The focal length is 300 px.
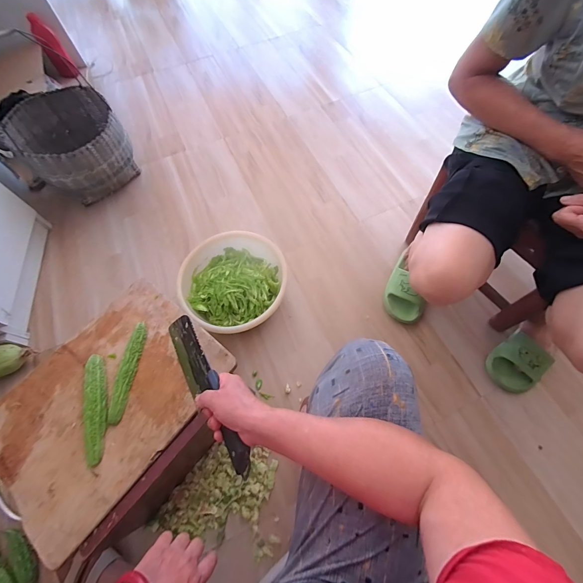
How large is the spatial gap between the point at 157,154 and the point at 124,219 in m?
0.308

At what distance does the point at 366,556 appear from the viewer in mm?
370

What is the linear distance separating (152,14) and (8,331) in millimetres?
1706

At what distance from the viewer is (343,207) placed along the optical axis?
998 millimetres

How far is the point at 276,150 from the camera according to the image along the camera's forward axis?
1.104 meters

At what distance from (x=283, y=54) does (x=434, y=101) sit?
2.381 ft

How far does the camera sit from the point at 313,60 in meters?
1.303

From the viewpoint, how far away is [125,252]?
0.954 metres

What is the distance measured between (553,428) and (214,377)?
0.806 metres

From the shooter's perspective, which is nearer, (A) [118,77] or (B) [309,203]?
(B) [309,203]

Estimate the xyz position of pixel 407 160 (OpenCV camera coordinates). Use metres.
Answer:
(0.431, -0.491, 1.069)

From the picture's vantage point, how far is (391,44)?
1.445 m

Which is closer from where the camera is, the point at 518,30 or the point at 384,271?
the point at 518,30

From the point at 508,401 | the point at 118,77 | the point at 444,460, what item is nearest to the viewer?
the point at 444,460

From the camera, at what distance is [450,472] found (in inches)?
12.12

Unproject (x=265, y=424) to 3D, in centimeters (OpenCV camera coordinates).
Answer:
(-3.1, 16.2, 37.9)

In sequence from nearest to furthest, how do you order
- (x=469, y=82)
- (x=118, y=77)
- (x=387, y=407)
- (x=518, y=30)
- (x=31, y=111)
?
(x=387, y=407)
(x=518, y=30)
(x=469, y=82)
(x=31, y=111)
(x=118, y=77)

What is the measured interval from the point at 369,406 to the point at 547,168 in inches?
20.60

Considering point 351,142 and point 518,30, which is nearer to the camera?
point 518,30

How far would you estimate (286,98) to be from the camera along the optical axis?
3.946 ft

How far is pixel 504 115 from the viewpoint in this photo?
50.2cm

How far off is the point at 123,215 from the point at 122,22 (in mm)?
1245

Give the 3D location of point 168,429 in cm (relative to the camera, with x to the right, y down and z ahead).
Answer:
(-21.2, 23.7, 53.7)
